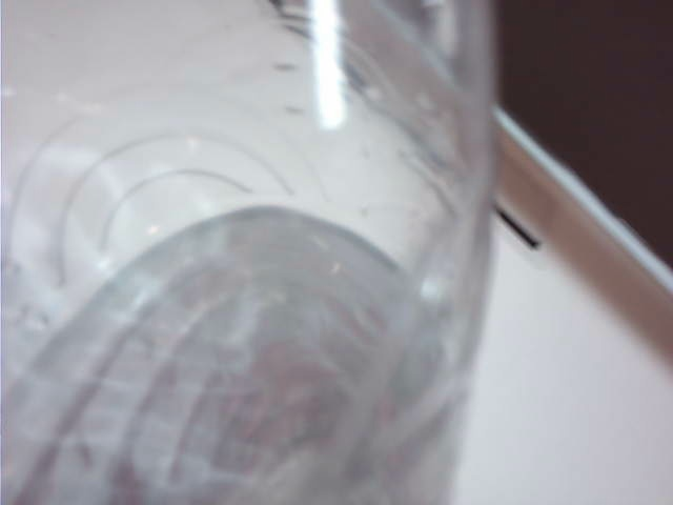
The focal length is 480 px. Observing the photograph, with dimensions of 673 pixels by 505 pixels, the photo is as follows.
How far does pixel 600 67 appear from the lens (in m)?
0.467

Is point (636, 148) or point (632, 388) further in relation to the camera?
point (636, 148)

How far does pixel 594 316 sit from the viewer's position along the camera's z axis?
0.468 metres

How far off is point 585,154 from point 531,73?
0.354 feet

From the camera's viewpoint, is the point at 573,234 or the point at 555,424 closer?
the point at 555,424

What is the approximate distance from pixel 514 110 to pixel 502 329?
27.5 centimetres

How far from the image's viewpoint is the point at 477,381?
34.6 centimetres

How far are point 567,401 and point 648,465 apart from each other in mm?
98

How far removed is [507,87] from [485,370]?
1.068 ft

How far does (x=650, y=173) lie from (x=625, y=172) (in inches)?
0.92

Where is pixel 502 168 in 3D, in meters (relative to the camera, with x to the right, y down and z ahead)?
(0.171, -0.088, 0.514)

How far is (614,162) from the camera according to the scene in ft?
1.696

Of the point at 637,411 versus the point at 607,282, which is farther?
the point at 607,282

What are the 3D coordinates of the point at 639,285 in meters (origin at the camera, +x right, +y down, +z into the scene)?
(0.339, 0.040, 0.548)

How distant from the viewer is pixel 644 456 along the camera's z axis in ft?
1.329

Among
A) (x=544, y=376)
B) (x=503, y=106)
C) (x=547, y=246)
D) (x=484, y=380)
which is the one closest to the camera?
(x=484, y=380)

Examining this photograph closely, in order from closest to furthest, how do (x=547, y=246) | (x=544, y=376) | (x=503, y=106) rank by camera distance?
1. (x=544, y=376)
2. (x=547, y=246)
3. (x=503, y=106)

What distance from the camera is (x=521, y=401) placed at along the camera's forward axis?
359 millimetres

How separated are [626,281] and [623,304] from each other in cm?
4.1

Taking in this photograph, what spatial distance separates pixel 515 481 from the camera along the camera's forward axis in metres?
0.320

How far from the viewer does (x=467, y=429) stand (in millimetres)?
321

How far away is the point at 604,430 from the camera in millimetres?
393

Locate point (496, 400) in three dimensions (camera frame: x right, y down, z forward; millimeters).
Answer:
(112, 108, 347)
